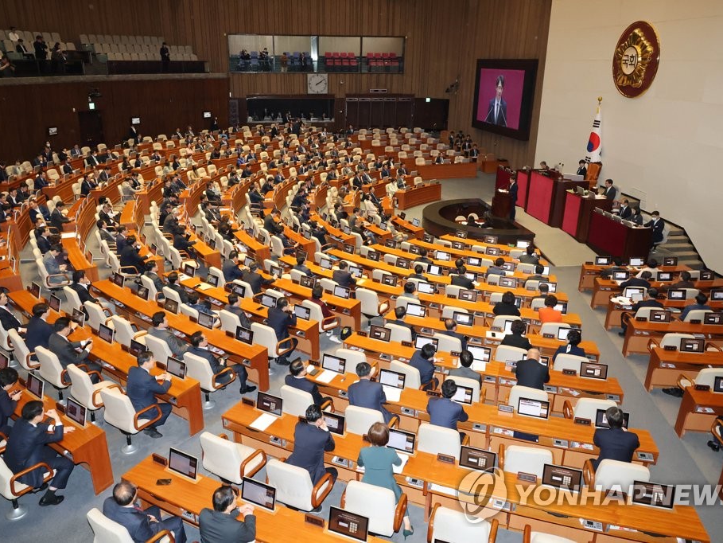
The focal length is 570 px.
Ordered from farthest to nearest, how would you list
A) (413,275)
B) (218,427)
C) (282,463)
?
(413,275) > (218,427) > (282,463)

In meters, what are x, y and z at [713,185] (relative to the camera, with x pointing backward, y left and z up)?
(-15.96, -9.70, 2.36)

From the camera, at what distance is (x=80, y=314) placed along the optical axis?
943 cm

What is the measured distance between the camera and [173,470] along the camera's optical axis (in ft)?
20.0

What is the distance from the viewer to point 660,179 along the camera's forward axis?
18.0 m

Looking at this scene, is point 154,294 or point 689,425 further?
point 154,294

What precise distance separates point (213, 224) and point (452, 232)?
7.97 meters

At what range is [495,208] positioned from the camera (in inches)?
823

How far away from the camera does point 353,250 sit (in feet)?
49.7

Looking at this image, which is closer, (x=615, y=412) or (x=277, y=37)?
(x=615, y=412)

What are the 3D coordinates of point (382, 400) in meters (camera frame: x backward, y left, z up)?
(-7.35, -0.26, -1.67)

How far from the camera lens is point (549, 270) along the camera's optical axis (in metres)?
15.0

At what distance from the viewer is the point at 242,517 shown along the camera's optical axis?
5399 millimetres

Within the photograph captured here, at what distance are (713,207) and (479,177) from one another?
13.8 meters

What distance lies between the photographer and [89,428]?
6773mm

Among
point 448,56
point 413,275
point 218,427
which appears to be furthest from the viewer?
point 448,56

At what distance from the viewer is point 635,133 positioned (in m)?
19.1

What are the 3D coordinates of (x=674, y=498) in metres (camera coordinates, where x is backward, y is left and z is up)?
(-6.11, -3.32, -2.41)

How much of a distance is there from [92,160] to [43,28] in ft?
30.0

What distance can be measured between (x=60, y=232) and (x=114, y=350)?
7.54 meters

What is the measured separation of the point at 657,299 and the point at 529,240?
6.64m

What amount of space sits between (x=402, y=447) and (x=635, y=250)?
1212cm

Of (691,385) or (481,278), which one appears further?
(481,278)
